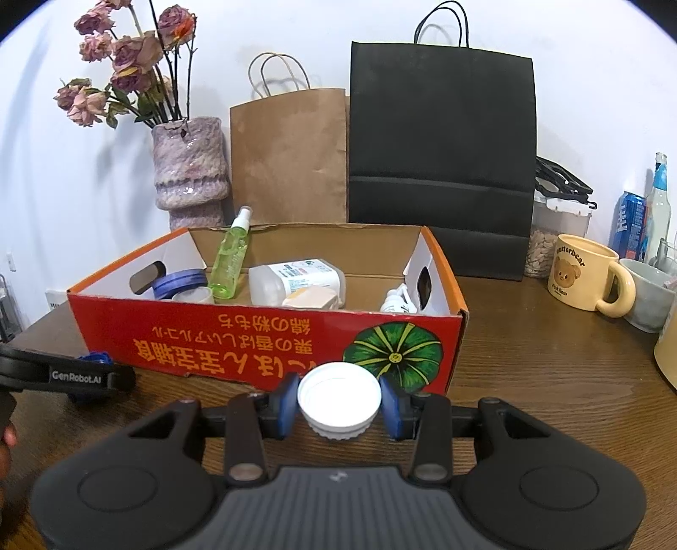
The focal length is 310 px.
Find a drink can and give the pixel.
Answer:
[630,224]

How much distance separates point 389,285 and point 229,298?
0.625 feet

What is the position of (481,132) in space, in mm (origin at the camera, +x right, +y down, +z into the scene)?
(181, -222, 329)

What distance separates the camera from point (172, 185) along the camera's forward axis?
0.423m

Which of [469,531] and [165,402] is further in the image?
[165,402]

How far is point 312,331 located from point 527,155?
1.195 ft

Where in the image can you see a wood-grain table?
[529, 338]

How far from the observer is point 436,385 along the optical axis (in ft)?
0.618

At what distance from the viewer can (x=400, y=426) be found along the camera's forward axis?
3.69 inches

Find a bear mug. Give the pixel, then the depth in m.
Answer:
(587, 275), 0.297 m

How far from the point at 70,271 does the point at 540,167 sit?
1223 mm

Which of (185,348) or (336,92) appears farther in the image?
(336,92)

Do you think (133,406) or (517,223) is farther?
(517,223)

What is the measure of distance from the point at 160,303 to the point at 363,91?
1.152ft

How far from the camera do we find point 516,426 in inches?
2.92

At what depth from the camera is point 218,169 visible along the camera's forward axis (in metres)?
0.458

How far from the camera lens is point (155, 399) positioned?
200 millimetres

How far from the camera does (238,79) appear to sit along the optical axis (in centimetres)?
44.1

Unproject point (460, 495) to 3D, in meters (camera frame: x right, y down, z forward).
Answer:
(0.023, 0.035, 0.048)

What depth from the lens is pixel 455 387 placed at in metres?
0.215
